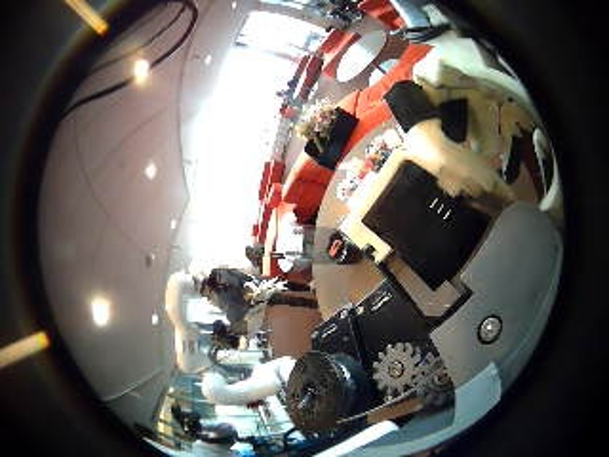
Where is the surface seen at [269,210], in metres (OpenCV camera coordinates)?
(-0.896, -0.439, 4.197)

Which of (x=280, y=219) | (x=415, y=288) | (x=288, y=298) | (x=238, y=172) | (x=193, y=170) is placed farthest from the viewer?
(x=238, y=172)

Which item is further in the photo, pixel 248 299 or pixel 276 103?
pixel 276 103

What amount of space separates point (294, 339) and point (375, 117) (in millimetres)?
3212

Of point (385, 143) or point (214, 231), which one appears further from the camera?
point (214, 231)

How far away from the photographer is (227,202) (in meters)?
4.33

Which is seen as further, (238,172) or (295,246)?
(238,172)

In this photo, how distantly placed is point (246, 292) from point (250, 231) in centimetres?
482.7

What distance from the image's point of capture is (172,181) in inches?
94.72

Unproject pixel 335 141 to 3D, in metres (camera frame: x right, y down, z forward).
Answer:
(0.224, -0.512, 0.792)

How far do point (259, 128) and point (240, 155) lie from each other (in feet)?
3.64

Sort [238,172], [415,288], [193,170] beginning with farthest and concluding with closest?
[238,172] → [193,170] → [415,288]

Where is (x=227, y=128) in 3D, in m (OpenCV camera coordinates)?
(-2.257, -3.029, 3.661)

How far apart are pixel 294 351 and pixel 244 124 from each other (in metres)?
6.08

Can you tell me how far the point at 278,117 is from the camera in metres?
4.21

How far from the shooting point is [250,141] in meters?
4.13

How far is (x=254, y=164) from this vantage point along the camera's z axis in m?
4.42

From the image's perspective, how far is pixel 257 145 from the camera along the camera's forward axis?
4.29 meters

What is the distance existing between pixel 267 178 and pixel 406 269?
4850mm

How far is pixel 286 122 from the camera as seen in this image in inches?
173.26

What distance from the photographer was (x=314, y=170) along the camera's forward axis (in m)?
1.50

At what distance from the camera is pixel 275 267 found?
9.399 feet

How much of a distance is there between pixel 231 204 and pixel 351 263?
183.77 inches
